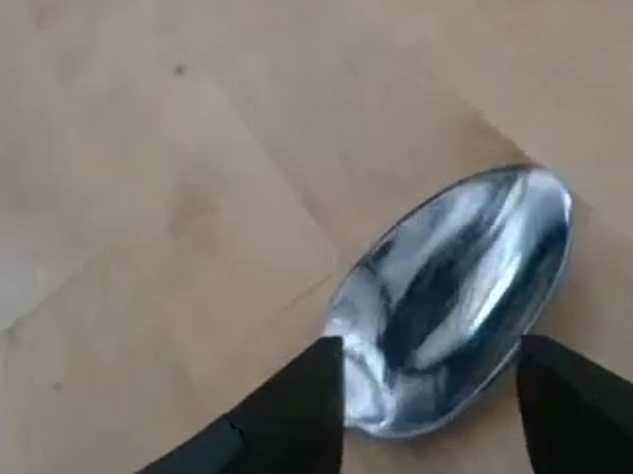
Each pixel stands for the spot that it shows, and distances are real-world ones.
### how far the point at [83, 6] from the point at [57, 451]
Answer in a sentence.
The distance of the point at [83, 6] from the point at [57, 451] is about 17.9 cm.

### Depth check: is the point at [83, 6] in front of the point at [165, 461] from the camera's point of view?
No.

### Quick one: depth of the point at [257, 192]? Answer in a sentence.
The photo places the point at [257, 192] at a depth of 16.6 cm.

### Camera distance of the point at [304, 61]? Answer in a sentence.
As far as I can tell, the point at [304, 61] is 18.3 cm from the camera.

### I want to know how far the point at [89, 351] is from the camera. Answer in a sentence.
The point at [89, 351] appears at a camera distance of 16.5 cm.

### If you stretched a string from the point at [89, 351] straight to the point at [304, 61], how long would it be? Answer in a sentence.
As the crow flies, the point at [89, 351] to the point at [304, 61] is 9.8 cm.

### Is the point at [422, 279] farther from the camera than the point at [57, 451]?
No.

